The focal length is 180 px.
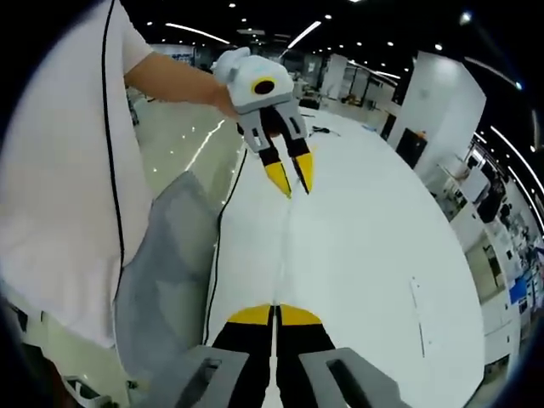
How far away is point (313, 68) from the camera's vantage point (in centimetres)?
432.0

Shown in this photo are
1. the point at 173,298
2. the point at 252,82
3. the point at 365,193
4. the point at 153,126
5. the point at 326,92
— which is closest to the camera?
the point at 252,82

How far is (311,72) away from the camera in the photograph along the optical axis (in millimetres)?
4456

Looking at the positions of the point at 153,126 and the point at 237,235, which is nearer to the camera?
the point at 237,235

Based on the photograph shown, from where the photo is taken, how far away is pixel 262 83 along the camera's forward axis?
15.7 cm

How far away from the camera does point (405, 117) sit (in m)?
2.023

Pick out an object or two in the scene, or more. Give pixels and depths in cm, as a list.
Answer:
- bag (286,246): 45.2 cm

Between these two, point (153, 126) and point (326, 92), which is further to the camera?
point (326, 92)

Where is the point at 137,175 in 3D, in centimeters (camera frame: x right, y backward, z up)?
(-21.5, -21.9, 6.8)

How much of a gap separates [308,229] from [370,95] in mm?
6637

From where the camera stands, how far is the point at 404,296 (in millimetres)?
386

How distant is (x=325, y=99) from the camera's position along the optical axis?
16.509 feet

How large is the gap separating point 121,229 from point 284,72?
285mm

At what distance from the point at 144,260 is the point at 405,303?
635 mm

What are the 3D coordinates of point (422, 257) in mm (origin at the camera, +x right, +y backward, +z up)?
(561, -489, -145)

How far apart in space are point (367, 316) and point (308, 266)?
0.665ft

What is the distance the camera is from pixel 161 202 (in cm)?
31.3

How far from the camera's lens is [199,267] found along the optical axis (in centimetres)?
36.9
